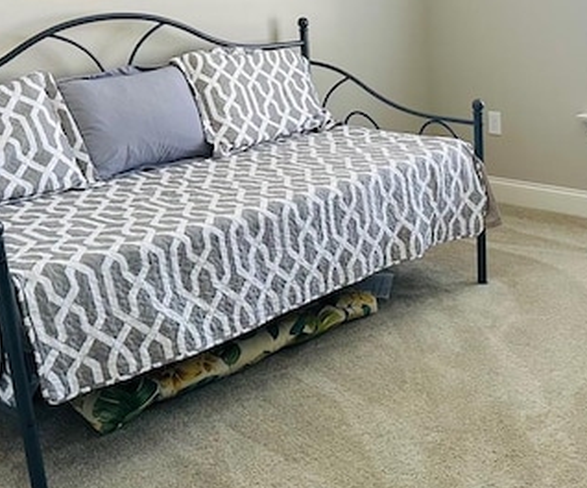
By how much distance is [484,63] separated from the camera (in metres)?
4.07

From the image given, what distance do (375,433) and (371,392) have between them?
0.71 ft

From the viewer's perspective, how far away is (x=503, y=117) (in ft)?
13.4

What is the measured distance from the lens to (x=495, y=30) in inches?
157

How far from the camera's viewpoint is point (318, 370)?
8.77ft

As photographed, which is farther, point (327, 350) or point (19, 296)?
point (327, 350)

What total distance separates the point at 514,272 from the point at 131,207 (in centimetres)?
151

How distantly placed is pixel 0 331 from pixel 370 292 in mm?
1398

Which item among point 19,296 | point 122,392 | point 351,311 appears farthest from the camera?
point 351,311

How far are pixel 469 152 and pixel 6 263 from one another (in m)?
1.71

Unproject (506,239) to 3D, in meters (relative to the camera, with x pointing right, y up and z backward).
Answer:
(0.89, 0.02, -3.66)

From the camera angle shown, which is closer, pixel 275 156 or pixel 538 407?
pixel 538 407

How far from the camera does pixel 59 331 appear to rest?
2079mm

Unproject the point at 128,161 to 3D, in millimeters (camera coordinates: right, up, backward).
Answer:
(-529, 267, -2888)

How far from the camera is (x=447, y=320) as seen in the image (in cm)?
293

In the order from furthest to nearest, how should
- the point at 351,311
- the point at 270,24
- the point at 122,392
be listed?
the point at 270,24 → the point at 351,311 → the point at 122,392

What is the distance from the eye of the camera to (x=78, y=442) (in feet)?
7.83

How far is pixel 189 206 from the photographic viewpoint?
251cm

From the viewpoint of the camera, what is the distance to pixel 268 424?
7.91ft

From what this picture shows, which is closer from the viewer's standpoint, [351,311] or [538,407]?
[538,407]

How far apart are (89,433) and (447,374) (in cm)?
100

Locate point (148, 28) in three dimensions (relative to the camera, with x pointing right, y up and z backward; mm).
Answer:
(-529, 788, -3241)

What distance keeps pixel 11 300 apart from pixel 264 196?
0.82 m
